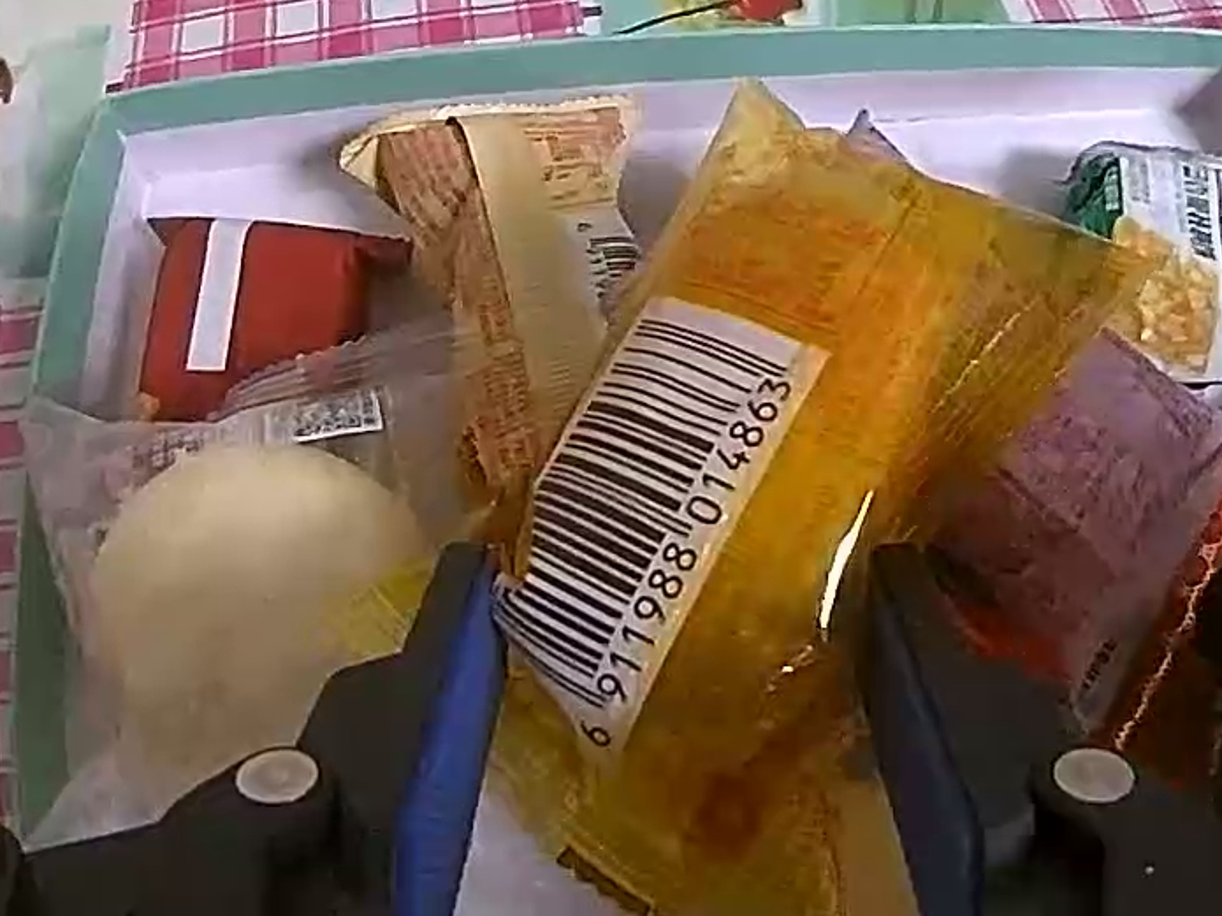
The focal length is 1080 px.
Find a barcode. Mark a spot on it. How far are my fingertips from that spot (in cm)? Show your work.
Where the fingertips would meet: at (668, 579), depth ~ 13.1 cm
Barcode: at (670, 443), depth ~ 11.0 cm
Forward = object depth - fingertip depth = 11.0 - 13.1 = -2.1 cm
Right of the fingertips ~ 0.0 cm
Down from the fingertips ~ -2.0 cm
Distance = sqrt(forward**2 + right**2 + down**2) = sqrt((-2.1)**2 + 0.0**2 + (-2.0)**2) = 2.9 cm
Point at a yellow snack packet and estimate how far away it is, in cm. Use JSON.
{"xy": [836, 324], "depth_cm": 11.7}
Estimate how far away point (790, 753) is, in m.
0.11
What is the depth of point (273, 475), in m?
0.14
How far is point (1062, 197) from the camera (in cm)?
25.5
